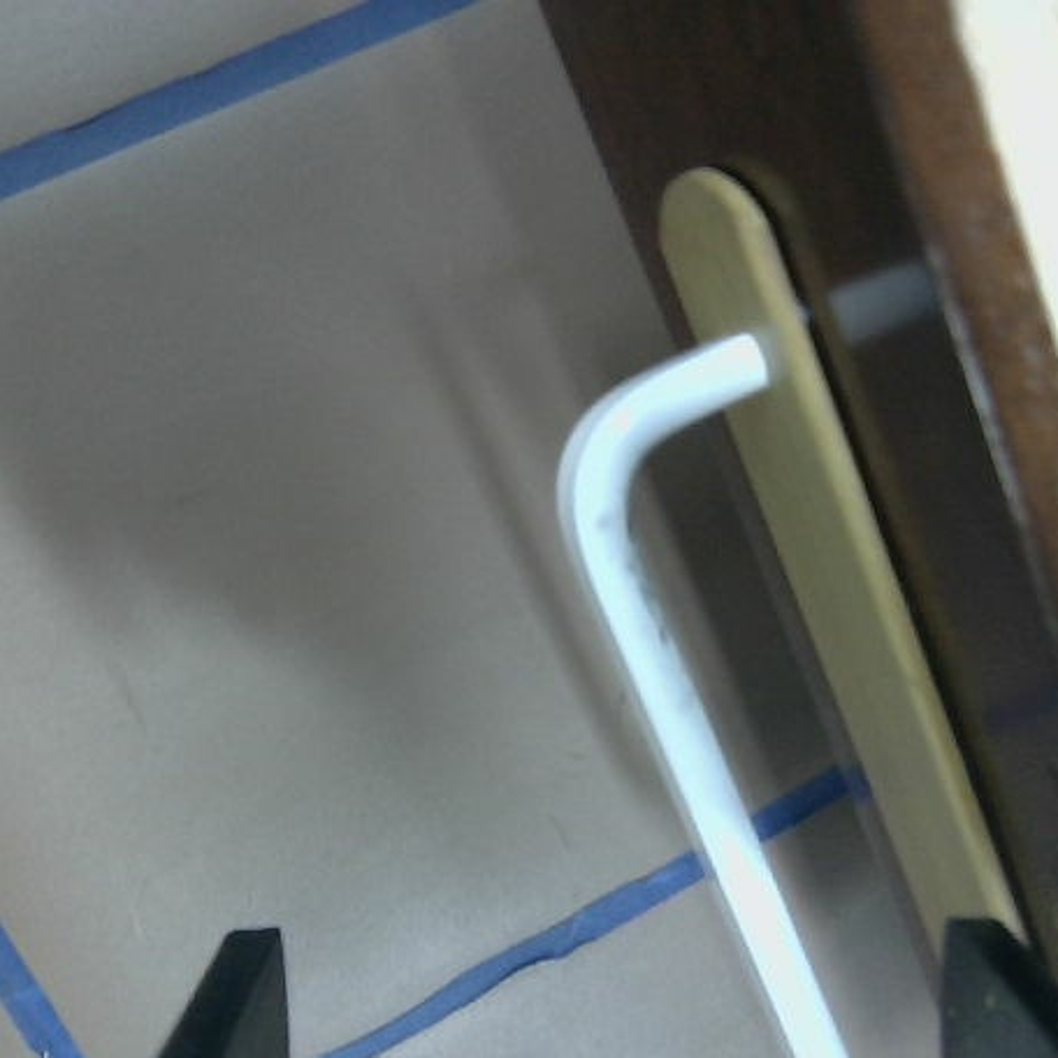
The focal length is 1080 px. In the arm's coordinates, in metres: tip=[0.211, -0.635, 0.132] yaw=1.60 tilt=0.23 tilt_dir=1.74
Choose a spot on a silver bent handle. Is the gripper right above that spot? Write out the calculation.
Silver bent handle: at (706, 381)
Where the gripper would land: (461, 736)
Offset right in the picture ≈ 0.010 m
Offset up in the picture ≈ 0.082 m
Picture right, in the arm's axes = (cos(yaw), sin(yaw)) = (cos(1.60), sin(1.60)) = (-0.029, 1.000)
Picture up, in the arm's axes = (-sin(yaw), cos(yaw)) = (-1.000, -0.029)
Move = offset right × picture right + offset up × picture up = 0.010 × (-0.029, 1.000) + 0.082 × (-1.000, -0.029) = (-0.082, 0.008) m
Target = tip + move = (0.211, -0.635) + (-0.082, 0.008) = (0.129, -0.627) m
Distance to move = √((-0.082)² + 0.008²) = 0.082 m
Lined up (within 0.02 m)? 0.082 ≥ 0.02, so no
